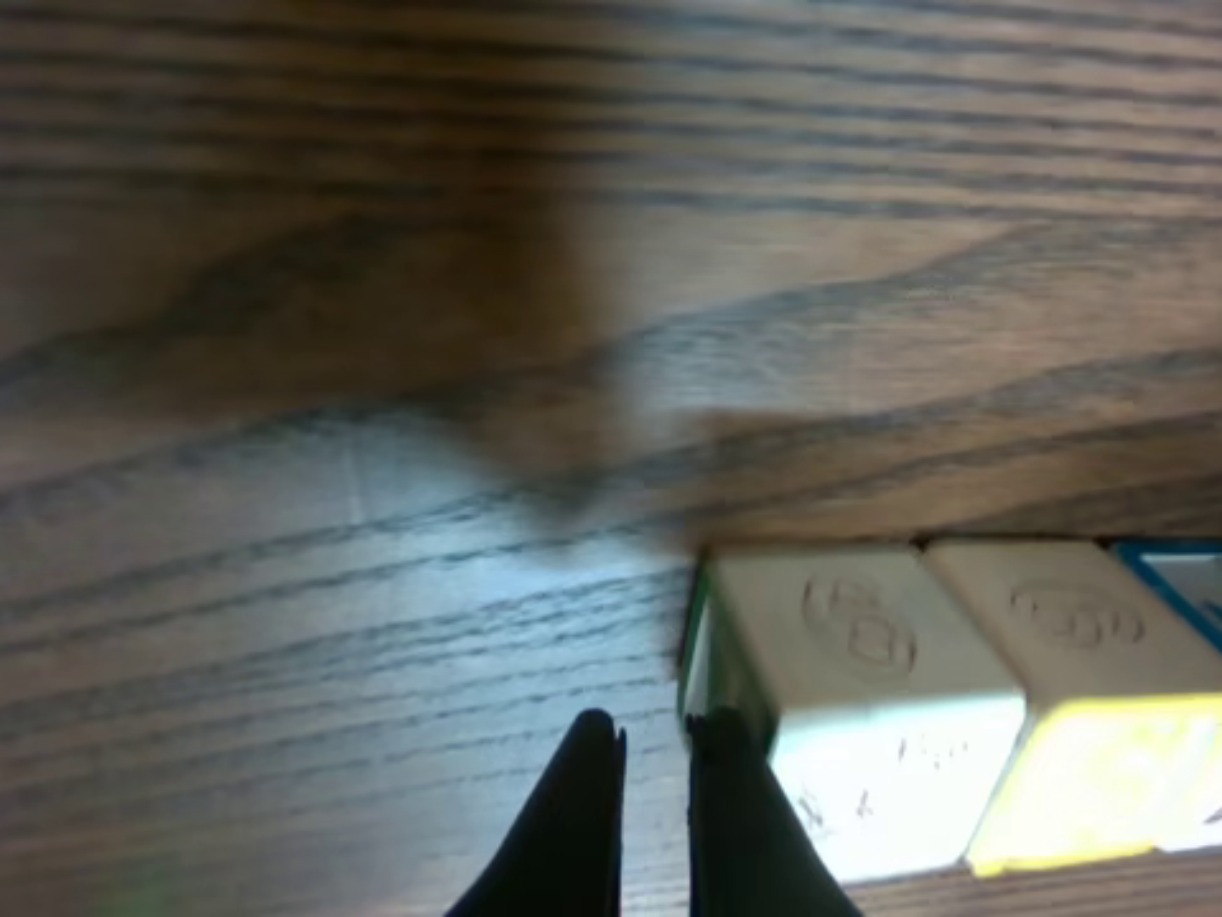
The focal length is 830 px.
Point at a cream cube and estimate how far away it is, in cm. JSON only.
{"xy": [833, 648], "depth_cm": 9.6}
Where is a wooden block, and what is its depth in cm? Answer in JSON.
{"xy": [1139, 696], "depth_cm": 9.4}
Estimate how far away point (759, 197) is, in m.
0.088
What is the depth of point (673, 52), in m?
0.080
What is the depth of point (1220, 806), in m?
0.107
